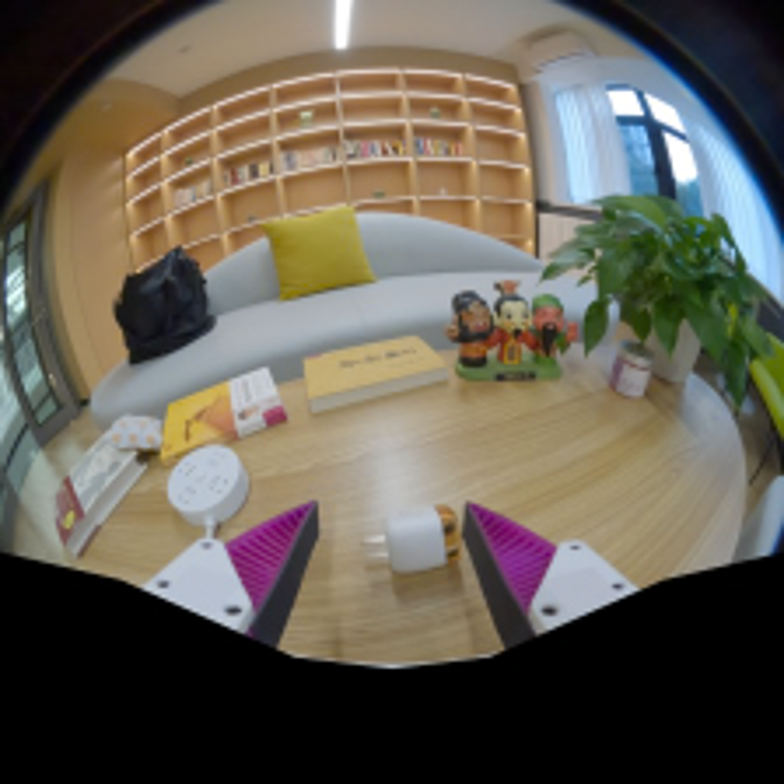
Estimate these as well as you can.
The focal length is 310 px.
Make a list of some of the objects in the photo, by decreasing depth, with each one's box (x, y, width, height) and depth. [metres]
1. light gray sofa: [91, 214, 504, 216], 1.261 m
2. yellow pillow: [262, 206, 112, 95], 1.097 m
3. black bag: [116, 248, 101, 116], 0.730 m
4. yellow book: [304, 336, 144, 77], 0.451 m
5. colorful figurine: [444, 290, 50, 78], 0.406 m
6. colorful figurine: [525, 294, 53, 66], 0.405 m
7. colorful figurine: [486, 280, 46, 84], 0.400 m
8. yellow book: [161, 368, 126, 98], 0.398 m
9. small glass jar: [609, 340, 45, 59], 0.341 m
10. round white power strip: [168, 444, 80, 92], 0.264 m

